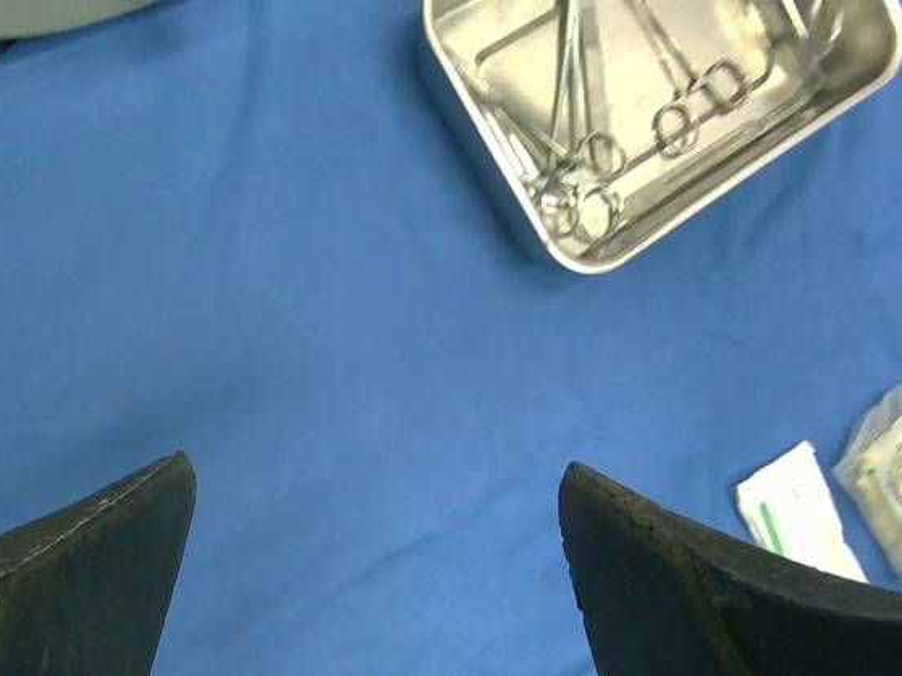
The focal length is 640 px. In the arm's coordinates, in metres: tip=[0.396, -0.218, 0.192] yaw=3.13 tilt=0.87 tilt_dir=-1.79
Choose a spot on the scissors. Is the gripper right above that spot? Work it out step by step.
Scissors: pixel (723, 81)
Going straight down, the gripper lands at: (297, 420)
Offset right in the image ≈ 0.242 m
Offset up in the image ≈ 0.190 m
Image right, in the arm's axes = (cos(yaw), sin(yaw)) = (cos(3.13), sin(3.13)) = (-1.000, 0.012)
Image up, in the arm's axes = (-sin(yaw), cos(yaw)) = (-0.012, -1.000)
Move = offset right · image right + offset up · image up = 0.242 · (-1.000, 0.012) + 0.190 · (-0.012, -1.000) = (-0.244, -0.187) m
Goal = tip + move = (0.396, -0.218) + (-0.244, -0.187) = (0.152, -0.405) m
Distance to move = √((-0.244)² + (-0.187)²) = 0.307 m
Lined up (within 0.02 m)? 0.307 ≥ 0.02, so no
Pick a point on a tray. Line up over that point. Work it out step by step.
Tray: pixel (805, 60)
Going straight down, the gripper lands at: (297, 420)
Offset right in the image ≈ 0.295 m
Offset up in the image ≈ 0.205 m
Image right, in the arm's axes = (cos(yaw), sin(yaw)) = (cos(3.13), sin(3.13)) = (-1.000, 0.012)
Image up, in the arm's axes = (-sin(yaw), cos(yaw)) = (-0.012, -1.000)
Move = offset right · image right + offset up · image up = 0.295 · (-1.000, 0.012) + 0.205 · (-0.012, -1.000) = (-0.297, -0.201) m
Goal = tip + move = (0.396, -0.218) + (-0.297, -0.201) = (0.099, -0.419) m
Distance to move = √((-0.297)² + (-0.201)²) = 0.359 m
Lined up already (within 0.02 m)? 0.359 ≥ 0.02, so no
